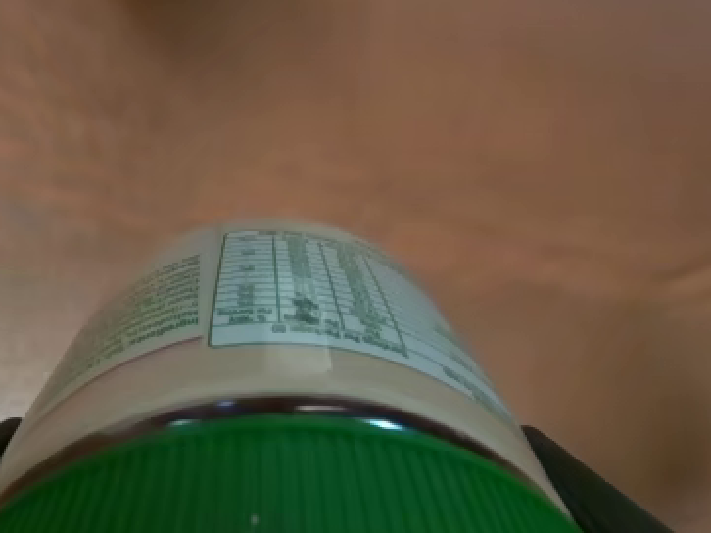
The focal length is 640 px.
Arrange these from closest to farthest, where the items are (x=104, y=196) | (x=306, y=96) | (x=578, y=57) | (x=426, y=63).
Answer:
1. (x=104, y=196)
2. (x=306, y=96)
3. (x=426, y=63)
4. (x=578, y=57)

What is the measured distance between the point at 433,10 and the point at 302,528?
0.35 m

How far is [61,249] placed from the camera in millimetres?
277

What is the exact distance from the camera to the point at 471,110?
0.37m

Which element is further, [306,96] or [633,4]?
[633,4]

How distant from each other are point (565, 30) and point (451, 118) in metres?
0.10

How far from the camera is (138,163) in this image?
0.946ft

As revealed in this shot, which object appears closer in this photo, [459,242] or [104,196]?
[104,196]

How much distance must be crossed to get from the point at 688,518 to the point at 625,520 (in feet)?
1.59

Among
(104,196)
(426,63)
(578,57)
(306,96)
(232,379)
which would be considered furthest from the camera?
(578,57)

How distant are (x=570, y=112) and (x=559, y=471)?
1.173 ft

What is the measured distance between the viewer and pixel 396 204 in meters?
0.35

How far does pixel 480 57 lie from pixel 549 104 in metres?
0.06

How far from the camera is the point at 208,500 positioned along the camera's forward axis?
5.1 cm

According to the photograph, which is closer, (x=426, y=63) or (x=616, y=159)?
(x=426, y=63)

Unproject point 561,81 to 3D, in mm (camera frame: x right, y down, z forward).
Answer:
(124, -113, 400)

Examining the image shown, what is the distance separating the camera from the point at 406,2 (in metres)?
0.35

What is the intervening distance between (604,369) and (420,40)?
244 millimetres

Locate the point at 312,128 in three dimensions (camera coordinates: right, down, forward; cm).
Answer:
(-2.3, -7.2, 32.7)

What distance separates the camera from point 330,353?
0.07m

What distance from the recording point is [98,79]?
0.28m

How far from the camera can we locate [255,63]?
0.31 metres

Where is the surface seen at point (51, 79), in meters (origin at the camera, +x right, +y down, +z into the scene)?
(-0.136, -0.084, 0.267)
